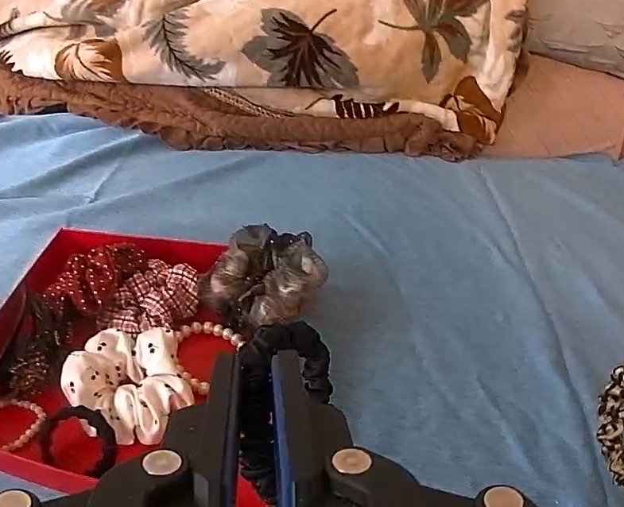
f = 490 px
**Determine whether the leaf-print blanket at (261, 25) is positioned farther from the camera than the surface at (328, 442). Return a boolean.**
True

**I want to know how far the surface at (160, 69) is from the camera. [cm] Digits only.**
57.8

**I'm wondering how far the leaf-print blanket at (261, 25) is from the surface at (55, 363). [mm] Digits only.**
454

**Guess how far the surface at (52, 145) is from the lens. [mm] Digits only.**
593

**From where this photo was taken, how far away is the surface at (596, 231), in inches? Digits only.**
20.7

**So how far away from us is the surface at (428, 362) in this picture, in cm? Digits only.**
37.3

